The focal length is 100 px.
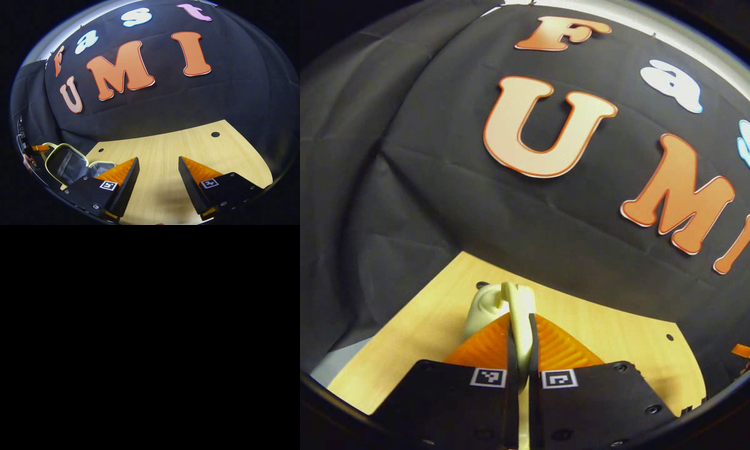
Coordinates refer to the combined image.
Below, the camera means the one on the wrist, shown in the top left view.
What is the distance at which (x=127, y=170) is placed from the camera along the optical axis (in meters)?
0.105

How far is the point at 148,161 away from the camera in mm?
458

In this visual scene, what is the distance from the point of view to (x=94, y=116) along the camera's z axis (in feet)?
2.072

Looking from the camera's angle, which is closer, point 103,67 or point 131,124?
point 103,67

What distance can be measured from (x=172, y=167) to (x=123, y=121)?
421 millimetres

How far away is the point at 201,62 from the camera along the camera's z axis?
392 millimetres

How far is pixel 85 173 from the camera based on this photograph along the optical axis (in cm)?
35.3

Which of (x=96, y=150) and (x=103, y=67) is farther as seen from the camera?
(x=96, y=150)

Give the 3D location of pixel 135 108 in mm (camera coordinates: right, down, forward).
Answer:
(-85, -27, 565)

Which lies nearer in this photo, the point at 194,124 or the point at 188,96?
the point at 188,96

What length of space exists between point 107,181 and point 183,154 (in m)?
0.452

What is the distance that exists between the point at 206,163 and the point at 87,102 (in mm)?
788

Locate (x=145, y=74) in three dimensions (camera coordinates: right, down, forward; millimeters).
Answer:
(-21, -214, 460)

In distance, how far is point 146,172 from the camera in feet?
1.296

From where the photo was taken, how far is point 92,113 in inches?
24.35

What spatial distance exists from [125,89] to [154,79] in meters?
0.160

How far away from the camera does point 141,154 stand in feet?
1.719
